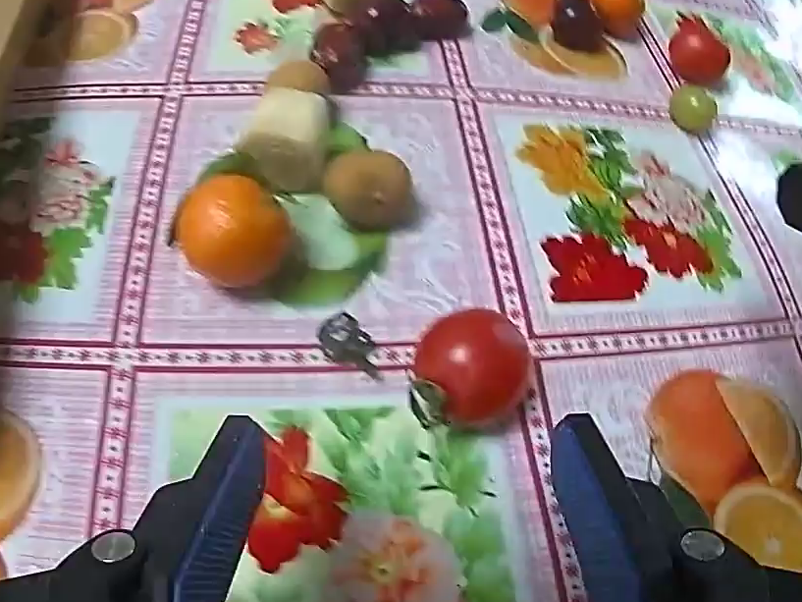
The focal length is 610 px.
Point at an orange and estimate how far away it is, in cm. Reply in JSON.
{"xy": [232, 226], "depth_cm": 16.6}
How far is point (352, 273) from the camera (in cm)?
19.7
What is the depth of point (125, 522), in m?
0.14
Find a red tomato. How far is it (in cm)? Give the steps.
Position in the image: (472, 355)
Endpoints: (442, 318), (509, 413)
Apparent size = √((509 − 442)² + (413 − 318)²) = 116 px
Physical size ≈ 3.1 cm
Distance = focal length × physical size / apparent size = 610 × 3.1 / 116 = 16.3 cm
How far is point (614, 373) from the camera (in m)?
0.19
